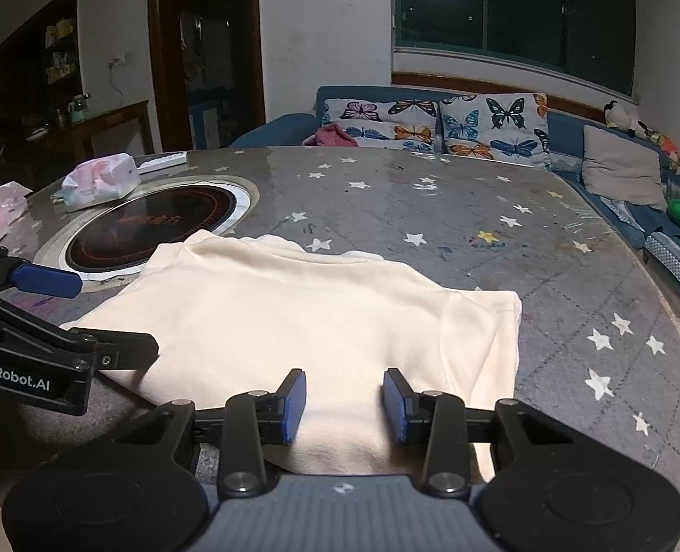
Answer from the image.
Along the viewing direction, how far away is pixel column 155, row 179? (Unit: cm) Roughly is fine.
54 centimeters or so.
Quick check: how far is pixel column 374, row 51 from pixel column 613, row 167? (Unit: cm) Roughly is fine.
154 centimeters or so.
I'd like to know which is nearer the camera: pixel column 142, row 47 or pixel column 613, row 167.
Pixel column 613, row 167 is nearer the lens.
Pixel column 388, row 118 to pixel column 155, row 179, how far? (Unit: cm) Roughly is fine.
Just about 144 centimeters.
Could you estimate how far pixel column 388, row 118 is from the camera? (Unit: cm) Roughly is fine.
The camera is 169 centimeters from pixel column 388, row 118.
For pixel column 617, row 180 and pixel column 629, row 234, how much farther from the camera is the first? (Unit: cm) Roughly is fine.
Just about 29 centimeters.
